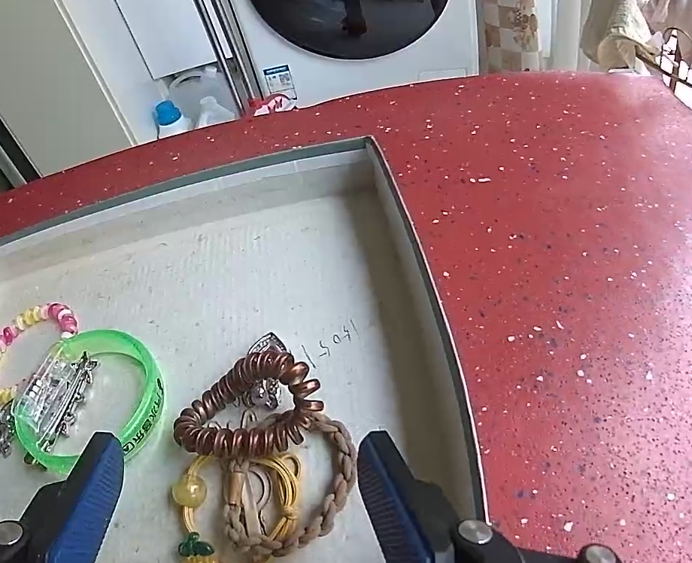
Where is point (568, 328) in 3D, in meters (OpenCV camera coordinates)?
(0.106, 0.019, 0.199)

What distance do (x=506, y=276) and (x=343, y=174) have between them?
10.5 centimetres

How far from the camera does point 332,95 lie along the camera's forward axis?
1178 mm

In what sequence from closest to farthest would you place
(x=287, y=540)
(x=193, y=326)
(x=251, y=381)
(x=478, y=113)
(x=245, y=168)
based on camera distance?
1. (x=287, y=540)
2. (x=251, y=381)
3. (x=193, y=326)
4. (x=245, y=168)
5. (x=478, y=113)

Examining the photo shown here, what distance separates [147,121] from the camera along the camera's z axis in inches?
39.30

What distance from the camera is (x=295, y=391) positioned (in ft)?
0.55

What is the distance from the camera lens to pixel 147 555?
0.15 m

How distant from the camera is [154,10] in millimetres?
942

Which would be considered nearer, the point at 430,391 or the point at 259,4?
the point at 430,391

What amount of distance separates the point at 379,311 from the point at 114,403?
133 mm

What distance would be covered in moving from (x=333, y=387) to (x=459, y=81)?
272mm

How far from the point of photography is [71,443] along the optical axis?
18.1 centimetres

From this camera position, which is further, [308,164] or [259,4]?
[259,4]

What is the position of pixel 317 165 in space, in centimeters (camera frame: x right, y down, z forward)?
(-1.4, -6.4, 25.3)

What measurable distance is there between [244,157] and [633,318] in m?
0.27

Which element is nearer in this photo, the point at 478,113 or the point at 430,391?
the point at 430,391

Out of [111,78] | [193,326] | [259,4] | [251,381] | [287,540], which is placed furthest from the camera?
[259,4]

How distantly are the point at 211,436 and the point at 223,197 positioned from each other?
0.480 feet

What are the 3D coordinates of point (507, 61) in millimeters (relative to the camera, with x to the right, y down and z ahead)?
(493, -627, 1175)

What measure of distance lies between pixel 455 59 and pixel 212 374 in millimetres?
1208

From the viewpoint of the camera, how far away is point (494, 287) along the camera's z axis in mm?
218

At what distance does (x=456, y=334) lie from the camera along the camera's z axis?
204 mm

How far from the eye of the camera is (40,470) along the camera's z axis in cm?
17.3
